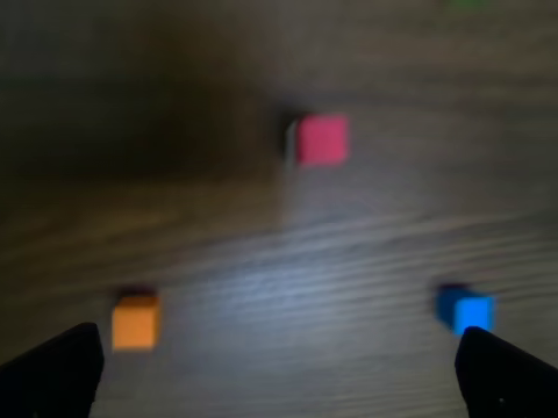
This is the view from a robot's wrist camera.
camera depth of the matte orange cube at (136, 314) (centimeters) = 24.8
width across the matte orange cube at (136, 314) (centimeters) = 3.0
